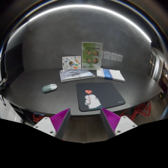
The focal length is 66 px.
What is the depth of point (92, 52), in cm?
62.1
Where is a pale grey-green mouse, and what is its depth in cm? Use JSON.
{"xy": [49, 88], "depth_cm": 38.2}
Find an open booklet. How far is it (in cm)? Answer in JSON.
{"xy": [75, 74], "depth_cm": 59.9}
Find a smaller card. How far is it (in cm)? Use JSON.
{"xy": [70, 62], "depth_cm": 69.2}
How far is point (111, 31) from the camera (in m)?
0.550
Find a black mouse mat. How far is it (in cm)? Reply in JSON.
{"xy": [100, 96], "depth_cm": 38.8}
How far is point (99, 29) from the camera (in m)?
0.539
